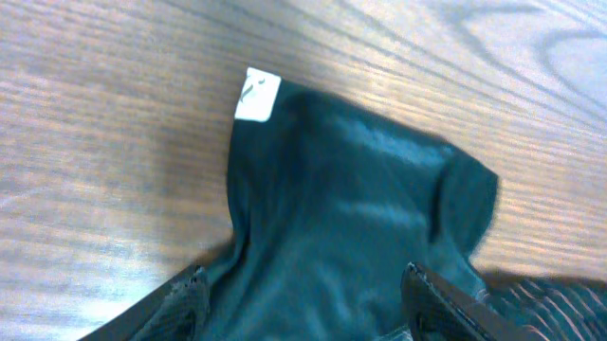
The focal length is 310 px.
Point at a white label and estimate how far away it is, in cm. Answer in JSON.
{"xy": [262, 83], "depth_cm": 17.9}
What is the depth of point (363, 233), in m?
0.187
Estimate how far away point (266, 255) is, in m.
0.167
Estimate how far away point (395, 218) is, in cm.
19.5
